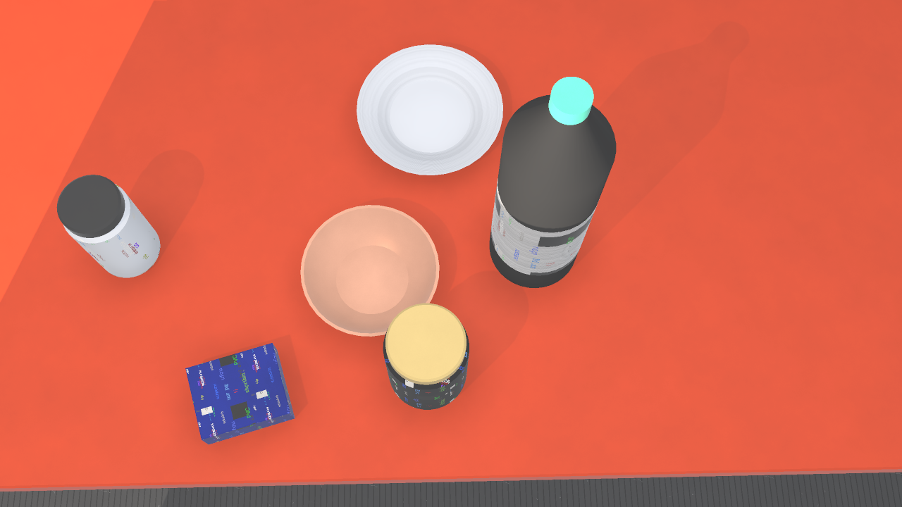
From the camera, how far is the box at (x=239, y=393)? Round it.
about 89 cm
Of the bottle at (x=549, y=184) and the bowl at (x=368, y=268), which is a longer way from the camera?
the bowl
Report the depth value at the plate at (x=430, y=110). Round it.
about 102 cm
